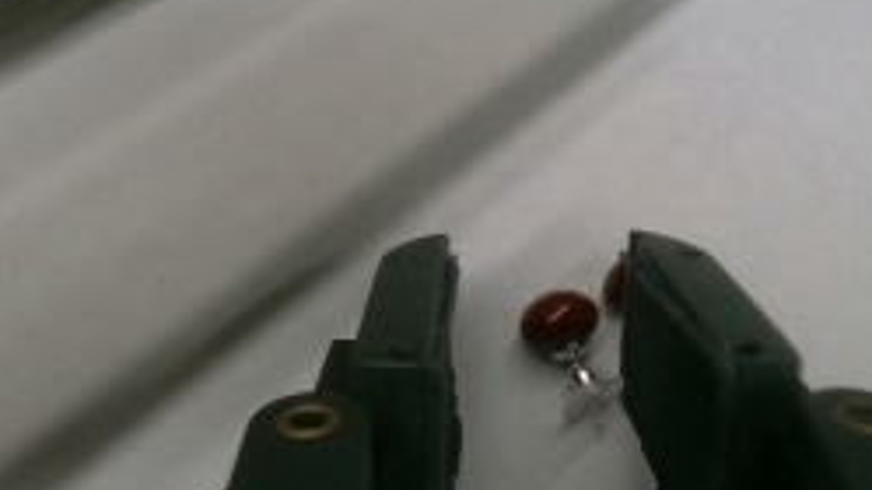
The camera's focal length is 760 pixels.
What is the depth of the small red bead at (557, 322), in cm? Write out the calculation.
True size ≈ 1.1 cm
Opposite edges: (523, 322), (597, 322)
Size in the image = 597 - 523 = 74 px
Distance from the camera = focal length · true size / size in the image = 760 · 1.1 / 74 = 11.3 cm
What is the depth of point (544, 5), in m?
0.15
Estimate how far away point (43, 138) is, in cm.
12.6
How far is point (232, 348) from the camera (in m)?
0.11
